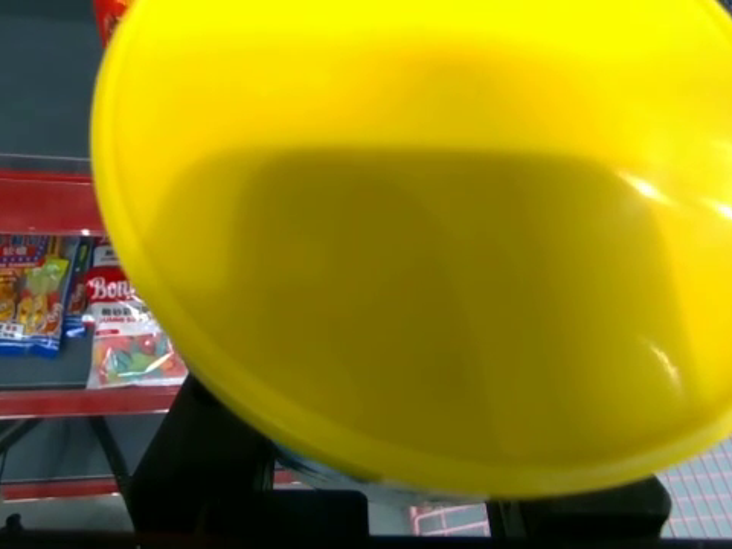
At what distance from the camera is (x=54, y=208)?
0.969 feet

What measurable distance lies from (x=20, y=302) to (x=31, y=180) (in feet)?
1.417

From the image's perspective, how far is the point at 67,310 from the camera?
0.642 metres

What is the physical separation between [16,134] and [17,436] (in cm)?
86.5

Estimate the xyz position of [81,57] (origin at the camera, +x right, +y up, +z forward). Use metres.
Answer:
(-0.204, 0.156, 0.344)

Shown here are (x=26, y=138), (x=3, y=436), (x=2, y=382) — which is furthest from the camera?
(x=3, y=436)

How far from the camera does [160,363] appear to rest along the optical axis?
0.651 metres

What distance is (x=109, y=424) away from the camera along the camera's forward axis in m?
0.965

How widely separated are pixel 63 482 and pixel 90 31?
88.1 cm

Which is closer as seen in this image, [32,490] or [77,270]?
[77,270]

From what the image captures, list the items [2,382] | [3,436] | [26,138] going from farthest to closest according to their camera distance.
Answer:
1. [3,436]
2. [2,382]
3. [26,138]

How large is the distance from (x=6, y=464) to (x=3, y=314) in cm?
47.0

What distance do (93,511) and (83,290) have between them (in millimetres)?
572

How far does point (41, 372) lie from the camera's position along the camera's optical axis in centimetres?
61.2

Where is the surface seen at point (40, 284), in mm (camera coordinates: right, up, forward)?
(-438, -14, 641)

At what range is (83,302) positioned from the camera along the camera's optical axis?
0.653 m

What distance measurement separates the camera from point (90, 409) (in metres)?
0.640

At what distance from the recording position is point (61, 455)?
92.3 cm

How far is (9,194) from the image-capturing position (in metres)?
0.284

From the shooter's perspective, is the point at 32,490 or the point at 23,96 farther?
the point at 32,490

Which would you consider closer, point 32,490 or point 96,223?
point 96,223

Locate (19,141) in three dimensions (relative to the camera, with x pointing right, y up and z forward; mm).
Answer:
(-214, 82, 293)
